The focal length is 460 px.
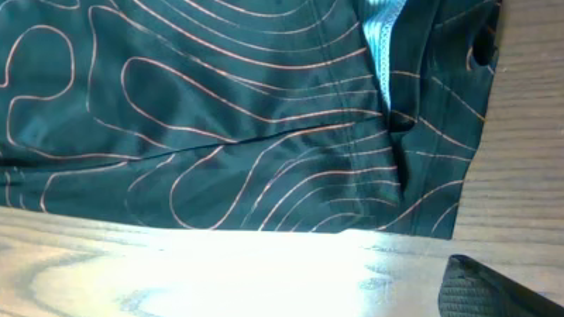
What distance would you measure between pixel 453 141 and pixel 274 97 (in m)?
0.09

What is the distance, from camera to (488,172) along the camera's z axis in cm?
24.4

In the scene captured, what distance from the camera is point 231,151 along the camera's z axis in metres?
0.25

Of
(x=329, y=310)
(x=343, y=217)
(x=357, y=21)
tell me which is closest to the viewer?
(x=357, y=21)

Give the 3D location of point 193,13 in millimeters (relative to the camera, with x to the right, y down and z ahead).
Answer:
(-42, -70, 213)

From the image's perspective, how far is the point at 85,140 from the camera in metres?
0.27

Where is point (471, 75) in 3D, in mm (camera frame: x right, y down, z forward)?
(82, -37, 212)

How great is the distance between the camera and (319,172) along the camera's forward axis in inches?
9.59

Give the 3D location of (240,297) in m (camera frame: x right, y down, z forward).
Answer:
(-0.029, 0.093, 0.310)

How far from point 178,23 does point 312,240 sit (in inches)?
5.79

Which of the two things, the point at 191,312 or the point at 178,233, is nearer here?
the point at 178,233

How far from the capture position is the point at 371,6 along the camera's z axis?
205mm

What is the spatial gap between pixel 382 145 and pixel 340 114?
2.4cm

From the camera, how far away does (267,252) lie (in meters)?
0.29

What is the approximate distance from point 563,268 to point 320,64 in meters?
0.17

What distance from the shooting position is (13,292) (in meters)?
0.35

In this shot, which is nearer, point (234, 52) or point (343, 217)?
point (234, 52)

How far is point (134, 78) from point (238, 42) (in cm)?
6.4

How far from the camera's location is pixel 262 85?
22.7 centimetres

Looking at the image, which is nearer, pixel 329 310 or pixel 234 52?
pixel 234 52

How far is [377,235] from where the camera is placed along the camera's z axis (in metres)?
0.27

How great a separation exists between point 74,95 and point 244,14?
118 mm

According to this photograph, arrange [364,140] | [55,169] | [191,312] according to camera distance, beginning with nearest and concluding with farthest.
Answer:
[364,140] < [55,169] < [191,312]
